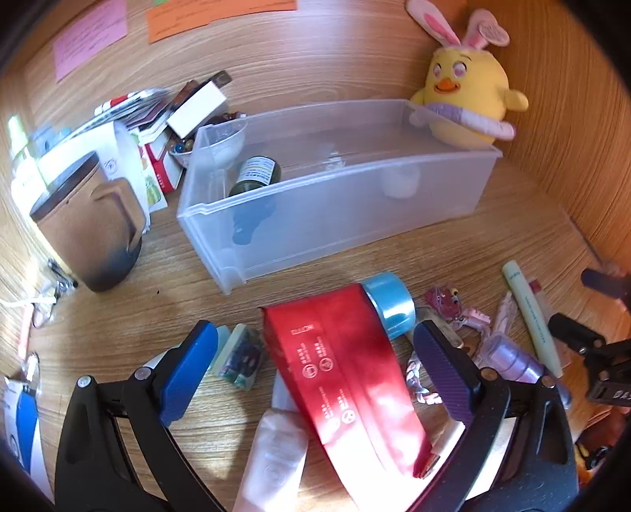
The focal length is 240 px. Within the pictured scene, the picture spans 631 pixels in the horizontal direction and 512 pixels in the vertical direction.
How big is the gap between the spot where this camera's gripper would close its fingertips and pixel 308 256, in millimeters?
60

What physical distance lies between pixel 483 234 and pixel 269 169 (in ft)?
0.693

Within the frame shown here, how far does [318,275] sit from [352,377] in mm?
92

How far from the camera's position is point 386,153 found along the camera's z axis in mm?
295

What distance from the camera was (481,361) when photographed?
0.368 ft

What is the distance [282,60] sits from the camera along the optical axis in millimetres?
262

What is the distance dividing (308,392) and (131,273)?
8.26 inches

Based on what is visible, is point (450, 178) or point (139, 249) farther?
point (139, 249)

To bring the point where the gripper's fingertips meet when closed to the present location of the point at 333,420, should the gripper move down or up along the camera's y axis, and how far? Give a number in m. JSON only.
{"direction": "down", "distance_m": 0.036}

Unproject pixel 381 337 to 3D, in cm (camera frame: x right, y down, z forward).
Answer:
(3.1, 3.9, 10.7)

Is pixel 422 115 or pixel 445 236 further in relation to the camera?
pixel 422 115

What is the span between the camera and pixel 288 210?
13.6 centimetres

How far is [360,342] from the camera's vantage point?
0.103 metres

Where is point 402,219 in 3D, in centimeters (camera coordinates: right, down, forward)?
(6.9, -2.9, 18.4)

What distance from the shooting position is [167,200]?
0.863ft

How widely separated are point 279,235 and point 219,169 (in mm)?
159

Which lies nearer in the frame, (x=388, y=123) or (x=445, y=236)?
(x=445, y=236)

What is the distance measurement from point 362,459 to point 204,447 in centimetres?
9.2

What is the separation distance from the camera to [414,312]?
11.8cm

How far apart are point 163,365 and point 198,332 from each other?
0.084 feet

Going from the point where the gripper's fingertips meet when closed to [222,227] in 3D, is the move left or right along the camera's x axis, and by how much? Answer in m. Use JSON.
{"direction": "left", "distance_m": 0.052}

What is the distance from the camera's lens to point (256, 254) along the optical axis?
6.16 inches

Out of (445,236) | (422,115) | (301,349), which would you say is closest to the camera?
(301,349)

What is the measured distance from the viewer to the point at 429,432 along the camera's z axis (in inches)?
3.89

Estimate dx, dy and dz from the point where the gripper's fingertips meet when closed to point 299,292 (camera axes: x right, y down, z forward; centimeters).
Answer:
(-1.1, -0.8, 3.9)

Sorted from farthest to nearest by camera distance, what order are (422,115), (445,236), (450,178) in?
(422,115)
(445,236)
(450,178)

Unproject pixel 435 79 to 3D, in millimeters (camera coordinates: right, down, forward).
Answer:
(181, -265, 260)
